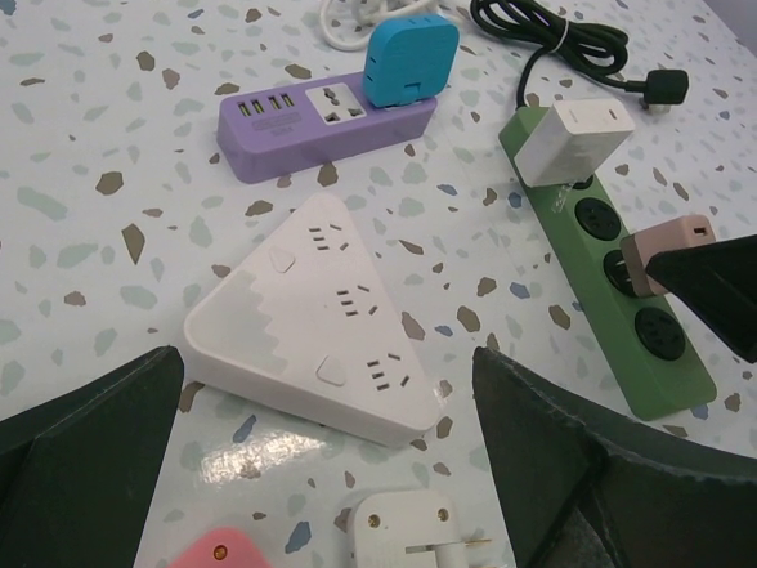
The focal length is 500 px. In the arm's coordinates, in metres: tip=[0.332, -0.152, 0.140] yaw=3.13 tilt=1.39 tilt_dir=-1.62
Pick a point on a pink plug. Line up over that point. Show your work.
Pink plug: at (223, 554)
Spot straight below the gripper: (277, 449)
Gap right in the image ≈ -0.021 m
Gap up in the image ≈ -0.048 m
Image right, in the arm's axes = (cos(yaw), sin(yaw)) = (cos(3.13), sin(3.13)) = (-1.000, 0.012)
Image up, in the arm's axes = (-sin(yaw), cos(yaw)) = (-0.012, -1.000)
Move = gap right × image right + gap up × image up = -0.021 × (-1.000, 0.012) + (-0.048) × (-0.012, -1.000) = (0.022, 0.048) m
New position = tip + move = (0.332, -0.152) + (0.022, 0.048) = (0.354, -0.104) m
Distance to move = √(0.022² + 0.048²) = 0.053 m
Already lined up (within 0.02 m)? 0.053 ≥ 0.02, so no
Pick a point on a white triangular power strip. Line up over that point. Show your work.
White triangular power strip: at (300, 335)
Spot straight below the gripper: (277, 449)
Gap right in the image ≈ 0.003 m
Gap up in the image ≈ 0.045 m
Image right, in the arm's axes = (cos(yaw), sin(yaw)) = (cos(3.13), sin(3.13)) = (-1.000, 0.012)
Image up, in the arm's axes = (-sin(yaw), cos(yaw)) = (-0.012, -1.000)
Move = gap right × image right + gap up × image up = 0.003 × (-1.000, 0.012) + 0.045 × (-0.012, -1.000) = (-0.004, -0.045) m
New position = tip + move = (0.332, -0.152) + (-0.004, -0.045) = (0.328, -0.197) m
Distance to move = √((-0.004)² + (-0.045)²) = 0.045 m
Already lined up (within 0.02 m)? 0.045 ≥ 0.02, so no
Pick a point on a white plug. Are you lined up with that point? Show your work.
White plug: at (578, 134)
Spot straight below the gripper: (277, 449)
Gap right in the image ≈ 0.165 m
Gap up in the image ≈ 0.181 m
Image right, in the arm's axes = (cos(yaw), sin(yaw)) = (cos(3.13), sin(3.13)) = (-1.000, 0.012)
Image up, in the arm's axes = (-sin(yaw), cos(yaw)) = (-0.012, -1.000)
Move = gap right × image right + gap up × image up = 0.165 × (-1.000, 0.012) + 0.181 × (-0.012, -1.000) = (-0.167, -0.179) m
New position = tip + move = (0.332, -0.152) + (-0.167, -0.179) = (0.165, -0.331) m
Distance to move = √((-0.167)² + (-0.179)²) = 0.245 m
Lined up (within 0.02 m)? 0.245 ≥ 0.02, so no
